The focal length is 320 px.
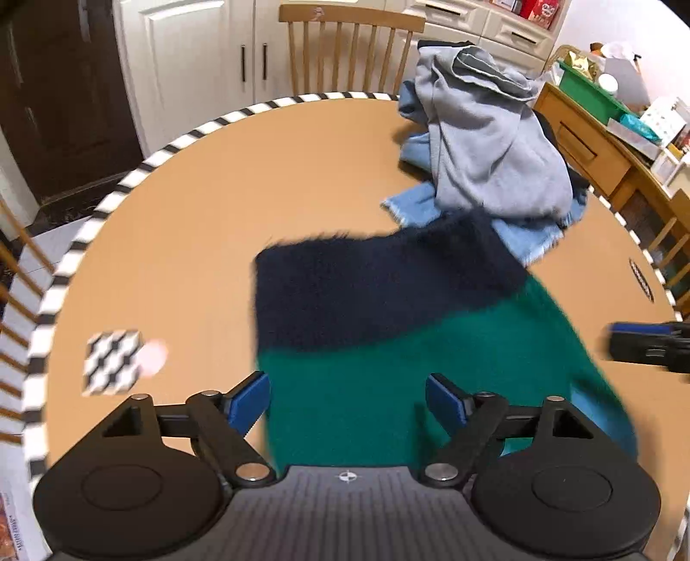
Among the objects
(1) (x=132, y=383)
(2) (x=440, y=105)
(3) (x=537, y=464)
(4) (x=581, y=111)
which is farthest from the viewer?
(4) (x=581, y=111)

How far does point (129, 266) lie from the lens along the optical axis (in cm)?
25.9

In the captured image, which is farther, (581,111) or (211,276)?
(581,111)

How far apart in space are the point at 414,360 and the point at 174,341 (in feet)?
0.615

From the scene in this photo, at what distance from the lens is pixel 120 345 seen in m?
0.218

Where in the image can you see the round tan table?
(216,207)

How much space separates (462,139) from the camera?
12.56 inches

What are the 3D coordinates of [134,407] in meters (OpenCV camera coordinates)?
(-0.066, 0.033, 0.078)

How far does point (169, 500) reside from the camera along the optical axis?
45 millimetres

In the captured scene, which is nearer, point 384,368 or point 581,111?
point 384,368

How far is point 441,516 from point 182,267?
28.5 cm

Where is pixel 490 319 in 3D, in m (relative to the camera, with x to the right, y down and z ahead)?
(0.117, 0.018, 0.249)

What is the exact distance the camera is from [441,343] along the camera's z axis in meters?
0.234

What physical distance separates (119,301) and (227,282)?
0.108 m

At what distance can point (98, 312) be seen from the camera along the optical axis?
0.229 metres

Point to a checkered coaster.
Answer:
[112,363]

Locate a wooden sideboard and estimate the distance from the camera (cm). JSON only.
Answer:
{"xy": [591, 143], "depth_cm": 71.9}

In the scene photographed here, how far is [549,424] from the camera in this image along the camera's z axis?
0.235 feet

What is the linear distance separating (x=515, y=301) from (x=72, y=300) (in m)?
0.424

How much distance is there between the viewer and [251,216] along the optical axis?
0.995 ft
